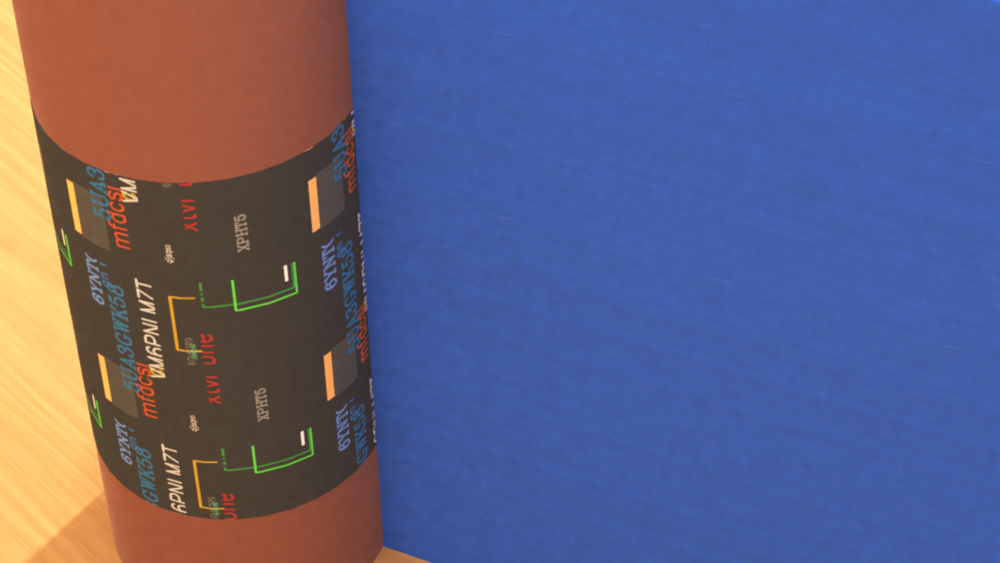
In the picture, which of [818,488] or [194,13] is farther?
[818,488]

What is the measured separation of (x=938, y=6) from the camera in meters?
0.45

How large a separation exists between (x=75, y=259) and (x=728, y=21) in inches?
6.66

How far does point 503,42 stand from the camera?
50.1 cm

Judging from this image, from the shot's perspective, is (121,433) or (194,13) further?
(121,433)

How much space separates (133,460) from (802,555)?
0.539ft

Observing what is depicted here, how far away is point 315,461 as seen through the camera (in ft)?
1.92

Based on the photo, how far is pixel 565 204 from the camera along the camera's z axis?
0.52 m

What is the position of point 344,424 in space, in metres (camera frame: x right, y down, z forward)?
(-0.038, 0.035, 0.587)

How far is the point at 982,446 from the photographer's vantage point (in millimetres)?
518

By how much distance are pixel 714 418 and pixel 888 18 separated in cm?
12.6

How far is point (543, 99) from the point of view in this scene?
0.51 m

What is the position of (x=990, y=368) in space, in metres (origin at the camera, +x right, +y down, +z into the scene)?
(0.103, 0.018, 0.502)

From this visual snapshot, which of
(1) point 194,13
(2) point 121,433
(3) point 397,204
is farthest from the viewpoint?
(2) point 121,433

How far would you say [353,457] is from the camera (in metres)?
0.60

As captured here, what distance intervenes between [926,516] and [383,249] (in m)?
0.14

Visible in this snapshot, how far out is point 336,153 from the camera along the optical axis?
53.2 cm

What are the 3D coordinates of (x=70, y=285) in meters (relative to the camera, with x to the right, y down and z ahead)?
(-0.101, 0.001, 0.563)

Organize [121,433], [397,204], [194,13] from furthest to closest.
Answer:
1. [121,433]
2. [397,204]
3. [194,13]

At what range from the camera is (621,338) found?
544 millimetres

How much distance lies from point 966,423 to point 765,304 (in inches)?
1.98

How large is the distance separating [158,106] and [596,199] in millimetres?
96

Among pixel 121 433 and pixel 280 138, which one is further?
pixel 121 433
